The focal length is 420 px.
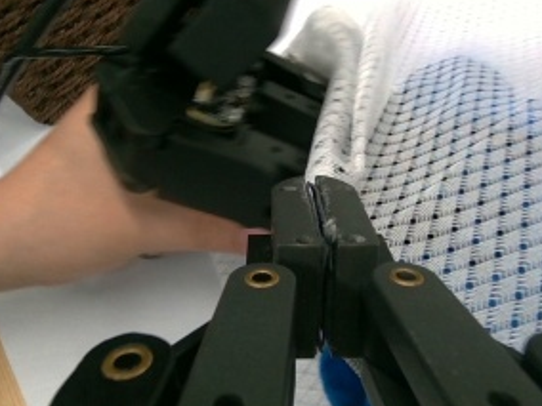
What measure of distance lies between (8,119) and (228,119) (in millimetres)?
291

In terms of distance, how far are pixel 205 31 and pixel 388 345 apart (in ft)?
0.299

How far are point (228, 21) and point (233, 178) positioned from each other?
46 mm

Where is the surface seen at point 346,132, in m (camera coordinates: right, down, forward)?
(0.028, -0.026, 0.153)

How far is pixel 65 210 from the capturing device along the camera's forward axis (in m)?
0.164

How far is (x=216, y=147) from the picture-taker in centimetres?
12.7

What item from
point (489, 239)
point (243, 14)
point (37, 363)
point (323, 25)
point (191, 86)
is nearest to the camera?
point (243, 14)

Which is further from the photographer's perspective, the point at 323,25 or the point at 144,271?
the point at 144,271

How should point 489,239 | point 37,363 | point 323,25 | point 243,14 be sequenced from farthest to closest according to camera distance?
point 37,363, point 323,25, point 489,239, point 243,14

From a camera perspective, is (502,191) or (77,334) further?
(77,334)

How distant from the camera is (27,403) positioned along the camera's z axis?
0.208 m

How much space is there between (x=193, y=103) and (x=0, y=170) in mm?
252

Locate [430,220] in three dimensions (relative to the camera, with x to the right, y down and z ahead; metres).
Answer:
(0.061, 0.007, 0.158)

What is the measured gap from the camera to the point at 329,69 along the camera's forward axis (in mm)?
177

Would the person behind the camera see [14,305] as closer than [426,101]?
No

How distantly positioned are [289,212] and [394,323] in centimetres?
3.6

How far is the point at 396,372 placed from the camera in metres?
0.068

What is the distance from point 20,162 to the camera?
174 millimetres

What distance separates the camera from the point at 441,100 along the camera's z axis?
0.191 meters

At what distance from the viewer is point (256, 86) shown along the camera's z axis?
0.154 meters

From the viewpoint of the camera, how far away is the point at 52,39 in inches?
11.35

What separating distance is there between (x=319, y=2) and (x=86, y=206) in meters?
0.245

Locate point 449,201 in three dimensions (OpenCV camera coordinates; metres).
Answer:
(0.070, -0.001, 0.160)
